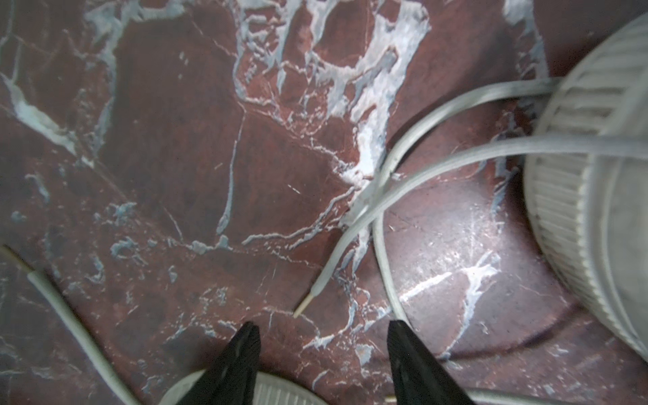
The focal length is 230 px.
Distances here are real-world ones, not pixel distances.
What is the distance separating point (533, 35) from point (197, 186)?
0.514 ft

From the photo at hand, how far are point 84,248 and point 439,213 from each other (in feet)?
0.632

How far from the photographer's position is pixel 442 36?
9.1 cm

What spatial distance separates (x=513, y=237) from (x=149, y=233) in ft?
0.606

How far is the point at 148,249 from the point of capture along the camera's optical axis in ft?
0.410

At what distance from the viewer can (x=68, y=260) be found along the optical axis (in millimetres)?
131

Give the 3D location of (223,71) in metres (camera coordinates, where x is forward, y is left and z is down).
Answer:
(0.101, 0.044, -0.054)

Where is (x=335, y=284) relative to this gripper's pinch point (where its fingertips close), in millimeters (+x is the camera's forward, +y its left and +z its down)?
(25, -7, -10)

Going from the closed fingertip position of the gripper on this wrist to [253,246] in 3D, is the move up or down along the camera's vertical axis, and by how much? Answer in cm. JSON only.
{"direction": "up", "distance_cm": 2.8}

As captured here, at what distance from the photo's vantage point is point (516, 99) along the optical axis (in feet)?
0.308

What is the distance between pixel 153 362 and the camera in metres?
0.143

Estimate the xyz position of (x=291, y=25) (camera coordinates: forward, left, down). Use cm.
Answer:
(9.4, 1.3, -6.9)

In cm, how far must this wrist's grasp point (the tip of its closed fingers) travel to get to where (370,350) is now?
5.0

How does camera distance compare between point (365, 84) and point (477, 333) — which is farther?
point (477, 333)

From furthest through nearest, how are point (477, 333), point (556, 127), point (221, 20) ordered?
point (477, 333)
point (221, 20)
point (556, 127)

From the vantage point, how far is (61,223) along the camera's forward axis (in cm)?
12.6

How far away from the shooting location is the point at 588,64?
7.2cm

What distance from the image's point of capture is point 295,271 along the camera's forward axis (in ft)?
0.394

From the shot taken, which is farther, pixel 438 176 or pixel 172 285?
pixel 172 285

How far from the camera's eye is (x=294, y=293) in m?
0.123

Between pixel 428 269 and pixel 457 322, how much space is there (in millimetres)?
33

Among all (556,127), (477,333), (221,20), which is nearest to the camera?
(556,127)

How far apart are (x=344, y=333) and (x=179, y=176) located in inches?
4.62

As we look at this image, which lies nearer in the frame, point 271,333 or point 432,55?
point 432,55

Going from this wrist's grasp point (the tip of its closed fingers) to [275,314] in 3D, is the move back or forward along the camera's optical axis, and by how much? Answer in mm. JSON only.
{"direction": "forward", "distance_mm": 32}

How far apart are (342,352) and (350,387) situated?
0.95 inches

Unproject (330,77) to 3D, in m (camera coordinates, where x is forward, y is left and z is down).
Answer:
(0.098, -0.003, -0.050)
